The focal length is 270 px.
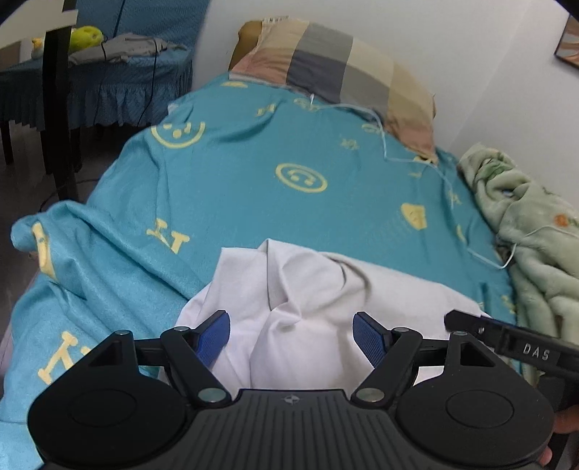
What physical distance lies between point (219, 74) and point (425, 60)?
88.9cm

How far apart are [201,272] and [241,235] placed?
0.210ft

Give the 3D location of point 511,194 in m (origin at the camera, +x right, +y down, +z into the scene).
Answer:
(0.630, -0.167, 0.572)

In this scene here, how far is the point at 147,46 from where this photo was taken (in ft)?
1.745

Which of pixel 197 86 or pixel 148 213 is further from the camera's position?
pixel 197 86

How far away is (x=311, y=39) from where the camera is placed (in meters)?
0.671

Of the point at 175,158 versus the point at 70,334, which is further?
the point at 175,158

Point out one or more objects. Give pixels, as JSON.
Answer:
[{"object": "rumpled white cotton garment", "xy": [308, 289]}]

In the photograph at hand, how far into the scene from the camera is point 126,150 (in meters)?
0.298

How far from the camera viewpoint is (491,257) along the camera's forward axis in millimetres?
472

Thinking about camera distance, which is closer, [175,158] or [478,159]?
[175,158]

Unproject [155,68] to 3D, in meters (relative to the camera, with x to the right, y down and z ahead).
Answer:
(-0.382, -0.514, 0.554)

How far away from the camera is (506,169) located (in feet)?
1.961

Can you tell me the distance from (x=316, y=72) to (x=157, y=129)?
0.587m

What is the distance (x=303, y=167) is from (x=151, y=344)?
346 mm

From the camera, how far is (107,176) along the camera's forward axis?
11.10 inches

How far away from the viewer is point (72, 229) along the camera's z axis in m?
0.179

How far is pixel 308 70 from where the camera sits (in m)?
0.673
